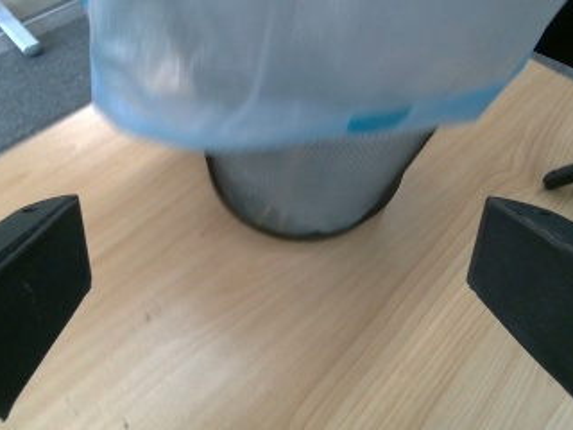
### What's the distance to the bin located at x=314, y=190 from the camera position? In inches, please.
It's about 11.5 inches away.

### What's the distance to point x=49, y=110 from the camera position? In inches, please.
It's about 48.0 inches away.

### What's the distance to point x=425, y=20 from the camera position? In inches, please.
It's about 5.9 inches away.

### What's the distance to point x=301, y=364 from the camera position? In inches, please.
It's about 12.2 inches away.

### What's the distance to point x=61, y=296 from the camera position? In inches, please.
It's about 3.0 inches away.

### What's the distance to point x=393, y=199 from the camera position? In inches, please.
It's about 15.6 inches away.

